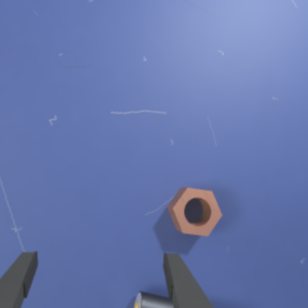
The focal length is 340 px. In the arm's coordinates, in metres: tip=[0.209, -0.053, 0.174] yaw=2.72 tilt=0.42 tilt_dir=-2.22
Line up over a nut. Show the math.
Nut: pixel (206, 217)
Spot straight below the gripper: (92, 226)
Error right in the picture ≈ 0.083 m
Error up in the picture ≈ 0.008 m
Picture right, in the arm's axes = (cos(yaw), sin(yaw)) = (cos(2.72), sin(2.72)) = (-0.912, 0.409)
Picture up, in the arm's axes = (-sin(yaw), cos(yaw)) = (-0.409, -0.912)
Move = error right * picture right + error up * picture up = 0.083 * (-0.912, 0.409) + 0.008 * (-0.409, -0.912) = (-0.079, 0.027) m
New position = tip + move = (0.209, -0.053) + (-0.079, 0.027) = (0.130, -0.026) m
Distance to move = sqrt((-0.079)^2 + 0.027^2) = 0.083 m
Lined up to begin with (within 0.02 m)? 0.083 >= 0.02, so no
